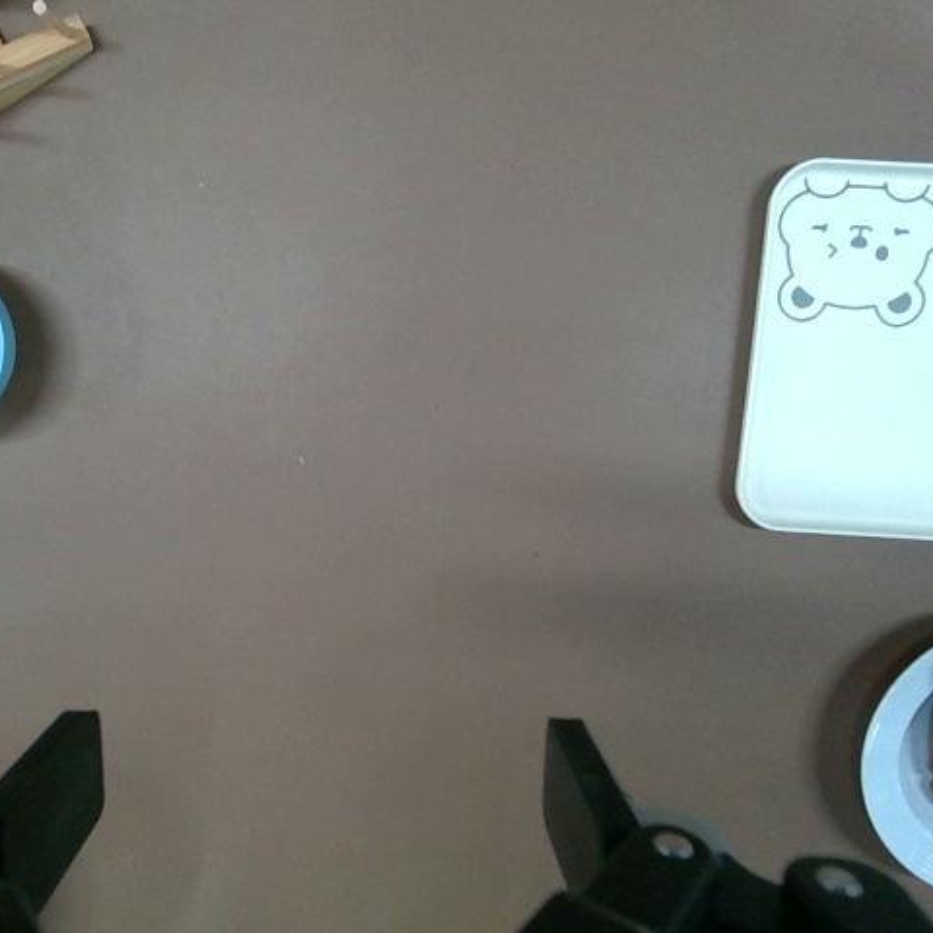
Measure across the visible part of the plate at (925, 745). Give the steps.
Actual size ≈ 17.3 cm
Edge pixels: (925, 654), (925, 879)
Apparent size = 879 - 654 = 225 px
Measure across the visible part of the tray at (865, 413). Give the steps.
Actual size ≈ 26.9 cm
Edge pixels: (861, 534), (879, 161)
Apparent size = √((879 - 861)² + (534 - 161)²) = 373 px
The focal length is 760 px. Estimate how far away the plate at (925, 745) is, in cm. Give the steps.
Depth = focal length · actual size / apparent size = 760 · 17.3 / 225 = 58.4 cm
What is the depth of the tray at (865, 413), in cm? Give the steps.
Depth = focal length · actual size / apparent size = 760 · 26.9 / 373 = 54.8 cm
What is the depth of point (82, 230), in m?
0.562
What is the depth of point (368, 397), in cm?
56.7
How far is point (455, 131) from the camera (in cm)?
54.3
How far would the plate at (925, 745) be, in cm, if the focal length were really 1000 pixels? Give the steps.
Depth = focal length · actual size / apparent size = 1000 · 17.3 / 225 = 76.9 cm
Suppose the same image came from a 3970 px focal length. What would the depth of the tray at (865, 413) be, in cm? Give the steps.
Depth = focal length · actual size / apparent size = 3970 · 26.9 / 373 = 286.3 cm
